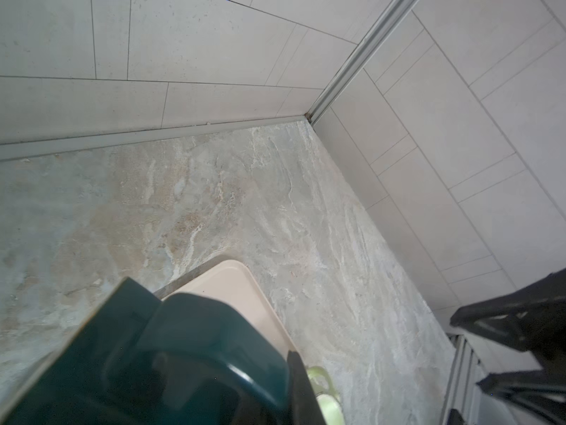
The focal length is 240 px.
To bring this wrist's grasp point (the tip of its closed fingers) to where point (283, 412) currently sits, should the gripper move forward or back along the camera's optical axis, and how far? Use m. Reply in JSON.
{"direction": "back", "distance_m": 0.028}

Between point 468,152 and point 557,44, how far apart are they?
194 mm

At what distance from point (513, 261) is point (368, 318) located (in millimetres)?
375

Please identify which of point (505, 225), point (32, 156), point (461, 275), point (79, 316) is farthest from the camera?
point (461, 275)

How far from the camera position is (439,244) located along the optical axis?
0.644m

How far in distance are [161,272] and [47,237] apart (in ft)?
0.413

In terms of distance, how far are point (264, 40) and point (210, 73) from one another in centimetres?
10.9

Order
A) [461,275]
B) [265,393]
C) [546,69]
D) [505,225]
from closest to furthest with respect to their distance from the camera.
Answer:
[265,393] < [546,69] < [505,225] < [461,275]

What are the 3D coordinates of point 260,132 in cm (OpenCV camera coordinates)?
(-5.6, -17.2, 56.2)

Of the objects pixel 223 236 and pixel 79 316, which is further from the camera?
pixel 223 236

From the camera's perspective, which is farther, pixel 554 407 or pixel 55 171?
pixel 55 171

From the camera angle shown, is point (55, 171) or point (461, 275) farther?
point (461, 275)

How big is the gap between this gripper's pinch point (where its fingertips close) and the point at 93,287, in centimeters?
28.0

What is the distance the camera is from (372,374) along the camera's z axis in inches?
17.00

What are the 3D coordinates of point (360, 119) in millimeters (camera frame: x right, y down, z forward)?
(216, -242, 686)

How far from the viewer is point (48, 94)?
0.288 m

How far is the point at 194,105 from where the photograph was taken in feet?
1.469

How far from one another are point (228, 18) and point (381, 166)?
505 mm

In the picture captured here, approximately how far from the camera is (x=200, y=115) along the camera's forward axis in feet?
1.581

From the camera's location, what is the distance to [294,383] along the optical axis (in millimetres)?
70

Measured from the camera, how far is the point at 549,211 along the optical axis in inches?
19.76

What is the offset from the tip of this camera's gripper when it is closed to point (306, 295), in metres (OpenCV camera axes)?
(0.045, 0.087, 0.336)

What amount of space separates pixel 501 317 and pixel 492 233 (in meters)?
0.514

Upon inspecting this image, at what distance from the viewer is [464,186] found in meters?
0.578

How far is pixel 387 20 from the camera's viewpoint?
0.567 meters

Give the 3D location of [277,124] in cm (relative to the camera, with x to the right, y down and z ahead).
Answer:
(-1.6, -20.6, 61.4)

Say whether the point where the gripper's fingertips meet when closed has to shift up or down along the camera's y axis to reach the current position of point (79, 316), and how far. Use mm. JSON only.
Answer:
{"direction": "down", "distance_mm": 50}
